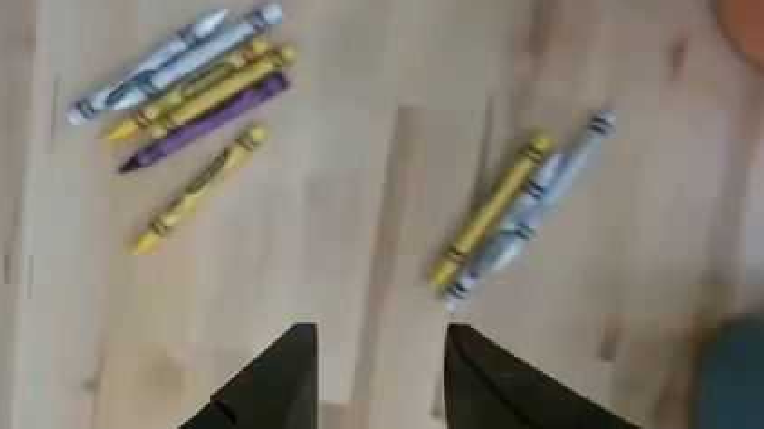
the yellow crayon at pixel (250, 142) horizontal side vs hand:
left
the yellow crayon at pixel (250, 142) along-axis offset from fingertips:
19 centimeters
